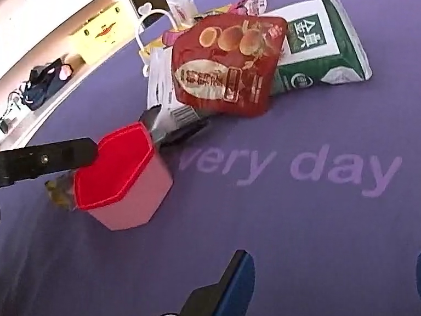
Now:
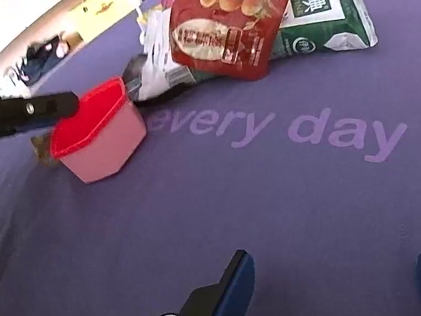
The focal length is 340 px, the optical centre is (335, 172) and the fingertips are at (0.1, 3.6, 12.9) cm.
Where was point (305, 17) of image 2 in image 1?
[301, 53]
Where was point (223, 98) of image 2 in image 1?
[227, 136]
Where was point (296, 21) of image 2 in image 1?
[293, 58]
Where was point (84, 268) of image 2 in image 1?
[106, 304]
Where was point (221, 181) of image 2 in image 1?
[229, 219]
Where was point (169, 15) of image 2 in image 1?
[171, 54]
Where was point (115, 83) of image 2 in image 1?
[134, 130]
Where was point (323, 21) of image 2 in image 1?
[319, 56]
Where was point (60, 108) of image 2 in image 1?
[77, 157]
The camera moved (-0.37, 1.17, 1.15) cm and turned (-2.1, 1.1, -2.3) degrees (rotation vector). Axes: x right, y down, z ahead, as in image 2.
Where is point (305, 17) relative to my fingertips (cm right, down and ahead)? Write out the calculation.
In image 1: (301, 53)
Lens distortion: too large to triangulate
Depth by eye ≈ 20.4 cm
Right of the camera ≈ -2.0 cm
Down from the camera ≈ -10.1 cm
Offset = (right, down, depth) - fingertips = (-2.0, -10.1, 20.4) - (0.1, 3.6, 12.9) = (-2.1, -13.7, 7.5) cm
Between the fingers? no
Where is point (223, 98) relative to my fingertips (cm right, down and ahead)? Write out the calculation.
In image 1: (227, 136)
Lens distortion: too large to triangulate
Depth by eye ≈ 20.8 cm
Right of the camera ≈ -7.2 cm
Down from the camera ≈ -4.8 cm
Offset = (right, down, depth) - fingertips = (-7.2, -4.8, 20.8) - (0.1, 3.6, 12.9) = (-7.3, -8.4, 7.9) cm
Between the fingers? no
